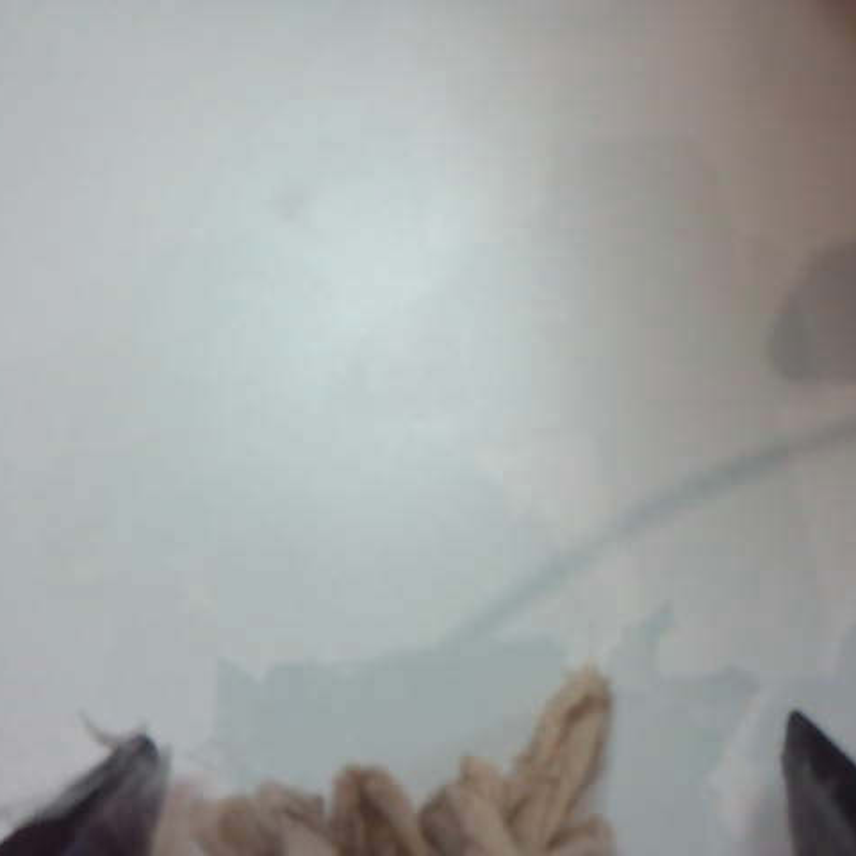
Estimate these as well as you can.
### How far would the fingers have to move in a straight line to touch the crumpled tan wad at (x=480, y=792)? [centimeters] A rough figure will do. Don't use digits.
three centimetres

